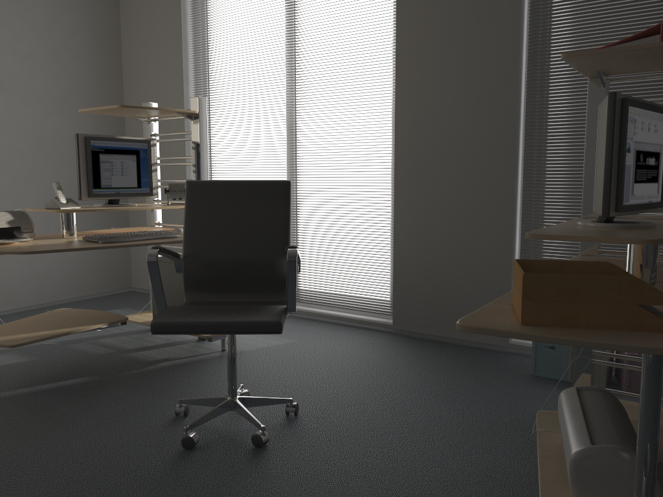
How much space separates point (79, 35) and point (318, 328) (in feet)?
10.6

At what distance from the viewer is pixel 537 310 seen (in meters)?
1.25

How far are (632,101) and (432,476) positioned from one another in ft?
4.64

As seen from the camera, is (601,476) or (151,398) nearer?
(601,476)

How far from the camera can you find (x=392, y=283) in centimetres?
400

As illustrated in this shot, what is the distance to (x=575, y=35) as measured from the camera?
3.20 m

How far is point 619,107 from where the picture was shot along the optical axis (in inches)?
68.4

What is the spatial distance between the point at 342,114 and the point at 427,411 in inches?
94.2

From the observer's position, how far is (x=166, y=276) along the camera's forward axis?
3.55m

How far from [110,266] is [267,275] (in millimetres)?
3215

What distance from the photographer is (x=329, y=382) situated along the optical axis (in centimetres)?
299

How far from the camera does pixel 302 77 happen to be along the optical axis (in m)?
4.27

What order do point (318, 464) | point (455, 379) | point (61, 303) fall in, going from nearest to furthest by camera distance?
1. point (318, 464)
2. point (455, 379)
3. point (61, 303)

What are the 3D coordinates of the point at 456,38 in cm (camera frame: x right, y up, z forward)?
(76, 128, 350)

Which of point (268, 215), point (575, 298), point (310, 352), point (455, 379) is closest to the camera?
point (575, 298)

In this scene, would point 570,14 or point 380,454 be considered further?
point 570,14

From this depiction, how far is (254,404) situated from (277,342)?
1238 mm

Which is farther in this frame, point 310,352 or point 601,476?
point 310,352

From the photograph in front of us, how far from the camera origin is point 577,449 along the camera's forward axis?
1342 mm

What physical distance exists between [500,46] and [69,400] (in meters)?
3.01

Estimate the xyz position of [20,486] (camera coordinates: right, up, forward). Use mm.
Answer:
(-1072, -822, 1978)

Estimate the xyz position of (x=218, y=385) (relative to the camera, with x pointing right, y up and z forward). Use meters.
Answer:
(-0.58, -0.70, 2.95)

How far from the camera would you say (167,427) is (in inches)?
96.5
